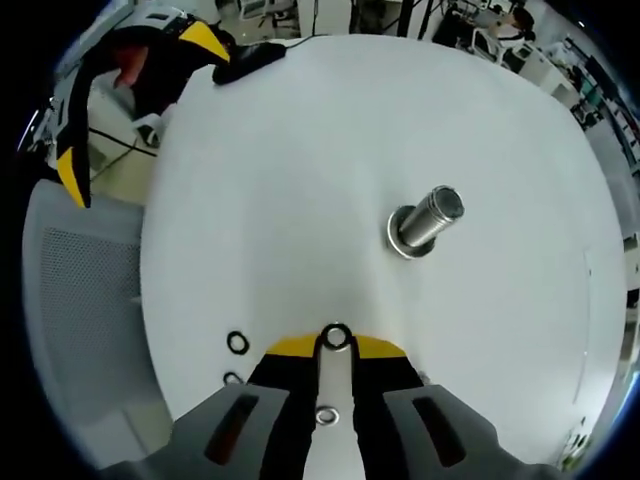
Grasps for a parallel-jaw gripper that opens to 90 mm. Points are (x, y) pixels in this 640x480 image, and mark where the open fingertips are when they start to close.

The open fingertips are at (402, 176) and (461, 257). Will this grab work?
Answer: Yes

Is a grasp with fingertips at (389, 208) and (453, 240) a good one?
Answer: Yes

